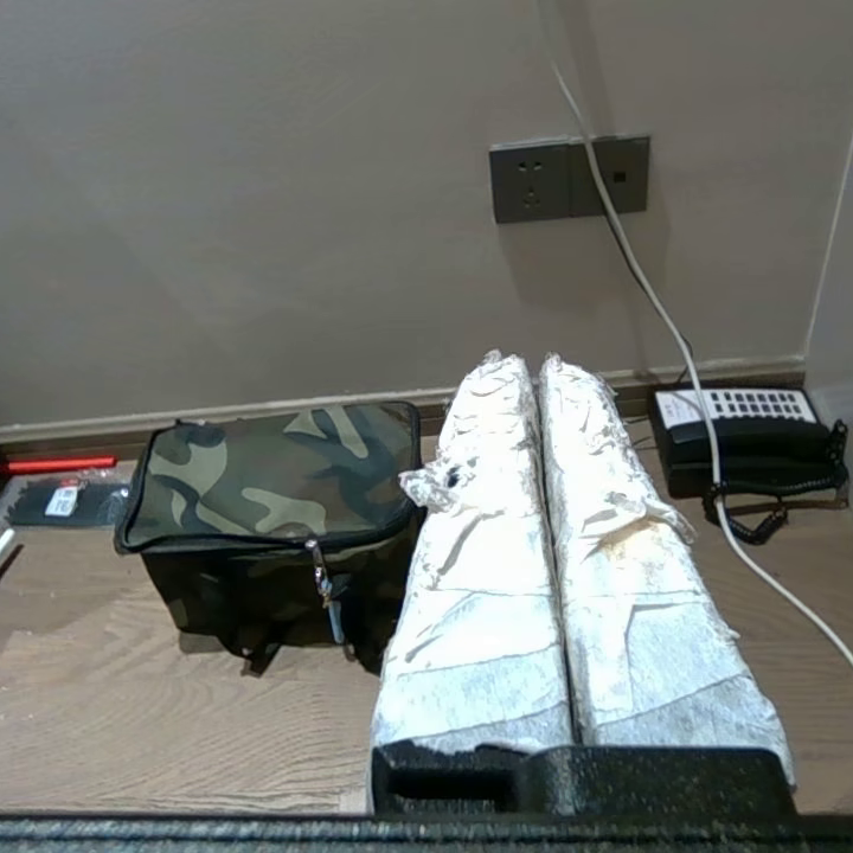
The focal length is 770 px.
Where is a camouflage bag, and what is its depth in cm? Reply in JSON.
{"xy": [271, 519], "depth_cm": 78.5}
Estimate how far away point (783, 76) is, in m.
0.78
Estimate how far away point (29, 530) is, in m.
1.04
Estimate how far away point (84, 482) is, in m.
1.08
